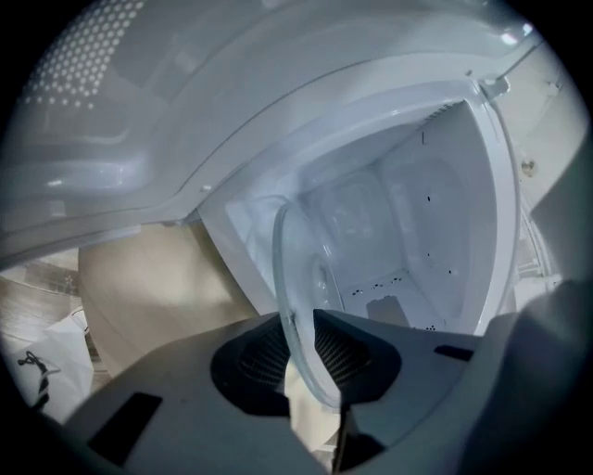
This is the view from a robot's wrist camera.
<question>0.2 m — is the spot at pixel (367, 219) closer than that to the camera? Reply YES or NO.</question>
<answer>NO</answer>
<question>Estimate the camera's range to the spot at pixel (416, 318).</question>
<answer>0.191 m</answer>
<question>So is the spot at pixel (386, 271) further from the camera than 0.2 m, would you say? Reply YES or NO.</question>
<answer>YES</answer>
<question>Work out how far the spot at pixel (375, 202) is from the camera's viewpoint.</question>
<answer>0.280 m</answer>
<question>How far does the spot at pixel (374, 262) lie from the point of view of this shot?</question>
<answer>0.315 m</answer>
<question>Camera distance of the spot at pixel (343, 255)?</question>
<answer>0.322 m</answer>
